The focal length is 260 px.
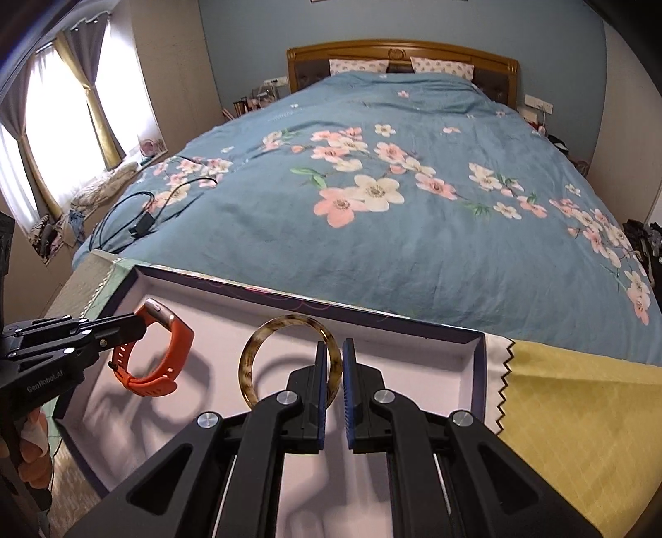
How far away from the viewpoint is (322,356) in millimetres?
108

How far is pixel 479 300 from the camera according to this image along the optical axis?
26.7 centimetres

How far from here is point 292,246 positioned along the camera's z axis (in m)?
0.344

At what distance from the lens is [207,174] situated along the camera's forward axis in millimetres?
668

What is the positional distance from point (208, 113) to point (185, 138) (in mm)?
401

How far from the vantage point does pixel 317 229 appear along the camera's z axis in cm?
34.1

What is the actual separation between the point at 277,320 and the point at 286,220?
0.806 ft

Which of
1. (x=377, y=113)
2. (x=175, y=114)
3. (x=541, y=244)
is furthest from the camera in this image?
(x=175, y=114)

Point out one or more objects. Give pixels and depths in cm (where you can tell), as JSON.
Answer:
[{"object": "yellow cloth", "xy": [579, 414]}, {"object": "watch", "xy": [166, 356], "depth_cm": 11.9}, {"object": "tortoiseshell bangle", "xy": [253, 352]}]

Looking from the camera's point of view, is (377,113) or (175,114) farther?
(175,114)

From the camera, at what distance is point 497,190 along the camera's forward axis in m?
0.445

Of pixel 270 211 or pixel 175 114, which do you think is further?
pixel 175 114

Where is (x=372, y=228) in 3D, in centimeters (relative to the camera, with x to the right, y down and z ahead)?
(5.4, -7.8, 33.4)

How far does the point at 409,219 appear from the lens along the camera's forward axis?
0.344 meters

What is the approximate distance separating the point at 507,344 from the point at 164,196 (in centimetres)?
83.0

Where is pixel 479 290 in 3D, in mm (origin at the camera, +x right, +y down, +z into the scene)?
(177, 4, 269)

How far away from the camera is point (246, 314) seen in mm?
178

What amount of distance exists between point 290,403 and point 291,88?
2.362 metres
